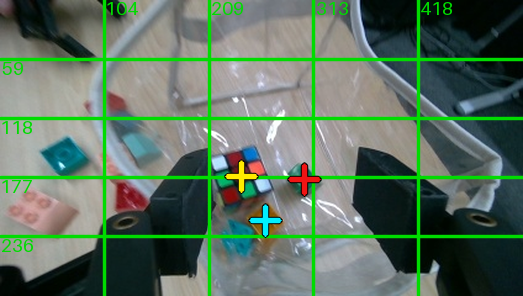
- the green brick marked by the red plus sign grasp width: 0.04 metres
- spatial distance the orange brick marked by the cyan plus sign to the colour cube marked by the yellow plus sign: 0.06 metres
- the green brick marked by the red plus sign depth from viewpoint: 0.33 metres
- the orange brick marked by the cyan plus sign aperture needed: 0.03 metres
